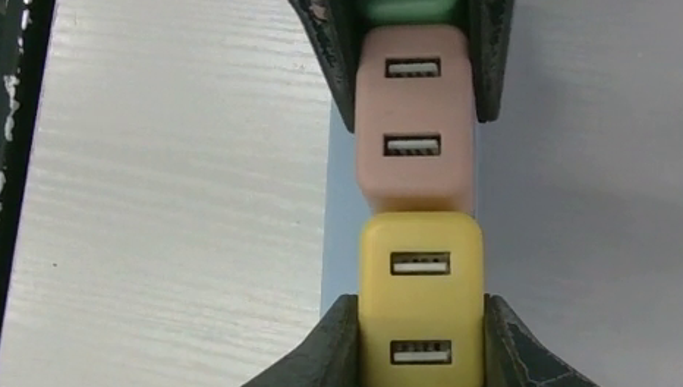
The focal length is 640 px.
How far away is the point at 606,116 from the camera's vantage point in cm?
20.6

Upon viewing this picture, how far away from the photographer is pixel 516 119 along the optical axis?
21.3cm

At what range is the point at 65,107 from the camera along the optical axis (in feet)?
0.830

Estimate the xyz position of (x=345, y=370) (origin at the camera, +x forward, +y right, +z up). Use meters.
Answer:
(0.096, 0.001, -0.027)

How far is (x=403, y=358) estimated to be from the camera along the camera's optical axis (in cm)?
12.3

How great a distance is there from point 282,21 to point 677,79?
0.456 feet

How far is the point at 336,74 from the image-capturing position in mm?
145

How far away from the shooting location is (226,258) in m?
0.233

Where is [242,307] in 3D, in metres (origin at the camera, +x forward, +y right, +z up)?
(0.230, -0.034, -0.041)

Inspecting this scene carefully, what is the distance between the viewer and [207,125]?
0.239 meters

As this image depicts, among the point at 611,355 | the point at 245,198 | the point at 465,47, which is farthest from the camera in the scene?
the point at 245,198

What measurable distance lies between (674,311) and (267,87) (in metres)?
0.161

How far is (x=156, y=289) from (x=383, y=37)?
0.141 metres

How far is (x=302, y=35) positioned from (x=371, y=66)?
101 mm

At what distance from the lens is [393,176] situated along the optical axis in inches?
5.05

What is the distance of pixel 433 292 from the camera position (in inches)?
4.85

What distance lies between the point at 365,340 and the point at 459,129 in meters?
0.046

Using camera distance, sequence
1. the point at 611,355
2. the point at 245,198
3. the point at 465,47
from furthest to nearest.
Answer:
1. the point at 245,198
2. the point at 611,355
3. the point at 465,47

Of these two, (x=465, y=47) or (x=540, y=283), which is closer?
(x=465, y=47)

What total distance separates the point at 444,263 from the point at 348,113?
4.7cm

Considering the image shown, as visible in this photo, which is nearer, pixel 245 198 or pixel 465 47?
pixel 465 47

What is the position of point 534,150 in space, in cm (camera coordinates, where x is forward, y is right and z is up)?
(21.1, 6.6, 1.5)
